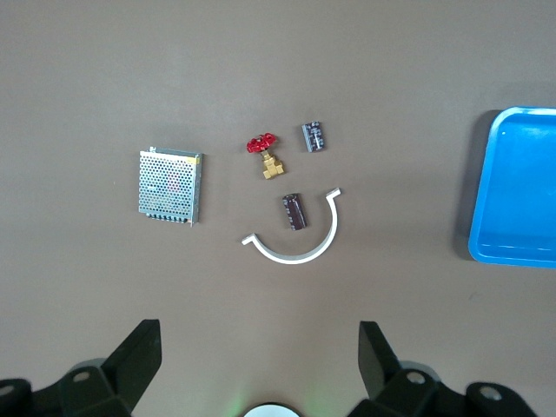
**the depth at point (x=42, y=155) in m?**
0.626

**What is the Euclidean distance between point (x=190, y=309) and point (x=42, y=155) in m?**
0.406

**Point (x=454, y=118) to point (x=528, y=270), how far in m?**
0.316

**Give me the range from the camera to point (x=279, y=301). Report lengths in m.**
0.661

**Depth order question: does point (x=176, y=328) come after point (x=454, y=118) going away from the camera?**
Yep.

